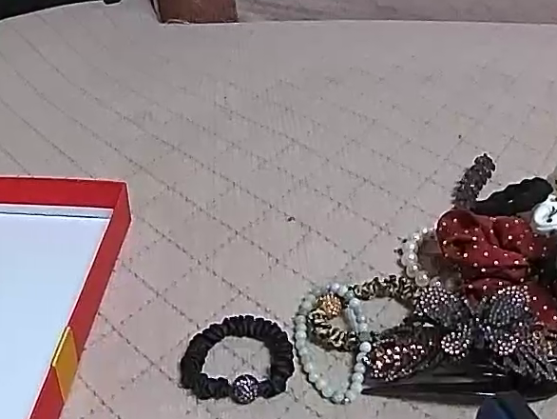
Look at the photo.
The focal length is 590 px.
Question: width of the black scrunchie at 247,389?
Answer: 5.5cm

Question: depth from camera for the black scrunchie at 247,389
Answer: 26.7cm

